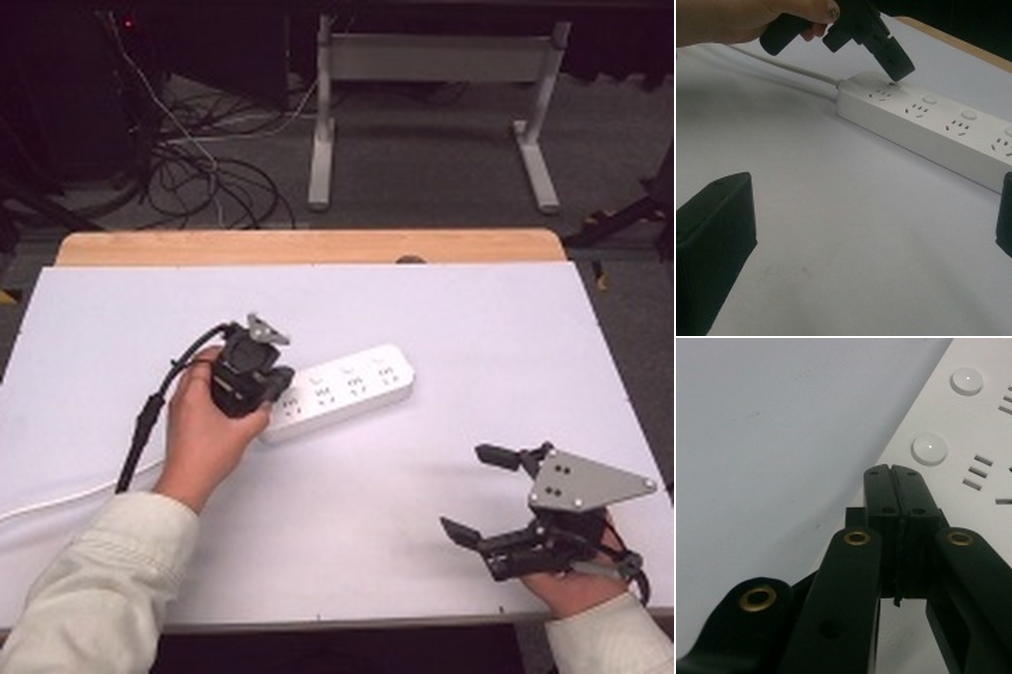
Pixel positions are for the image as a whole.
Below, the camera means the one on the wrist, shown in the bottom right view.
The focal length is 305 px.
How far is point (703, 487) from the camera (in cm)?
16.2
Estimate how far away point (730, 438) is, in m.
0.173
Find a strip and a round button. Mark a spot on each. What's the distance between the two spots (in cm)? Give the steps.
Strip: at (1006, 428), depth ≈ 13.6 cm
Round button: at (929, 449), depth ≈ 13.1 cm
Difference in the image plane ≈ 3.7 cm
Depth difference = 13.6 - 13.1 = 0.5 cm
Distance = √(difference in the image plane² + depth difference²) = √(3.7² + 0.5²) = 3.7 cm
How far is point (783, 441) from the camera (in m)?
0.171
